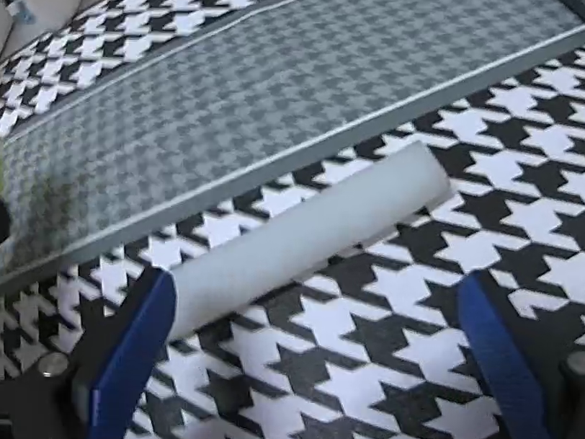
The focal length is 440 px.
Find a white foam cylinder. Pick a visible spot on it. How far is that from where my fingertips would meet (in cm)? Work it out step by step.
Where the fingertips would meet: at (319, 278), depth: about 12.9 cm
White foam cylinder: at (352, 213), depth: about 13.5 cm
Ahead = object depth - fingertip depth = 13.5 - 12.9 = 0.6 cm
Right of the fingertips: about 1.0 cm
Down from the fingertips: about -1.9 cm
Total distance = sqrt(ahead^2 + right^2 + down^2) = sqrt(0.6^2 + 1.0^2 + (-1.9)^2) = 2.2 cm
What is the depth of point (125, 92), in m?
0.225
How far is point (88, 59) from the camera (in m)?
0.261
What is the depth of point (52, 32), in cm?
31.2
